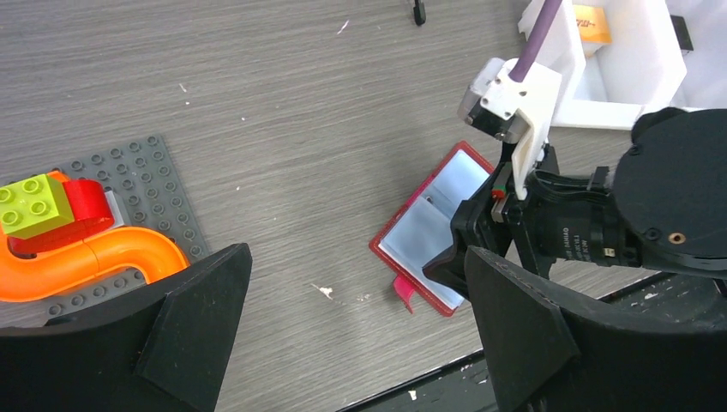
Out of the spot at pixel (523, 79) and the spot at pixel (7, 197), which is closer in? spot at pixel (523, 79)
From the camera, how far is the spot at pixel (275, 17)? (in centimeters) 40.7
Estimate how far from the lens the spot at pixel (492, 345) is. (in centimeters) 11.8
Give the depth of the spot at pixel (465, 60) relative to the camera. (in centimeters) 43.9
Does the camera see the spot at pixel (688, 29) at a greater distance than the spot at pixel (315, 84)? Yes.
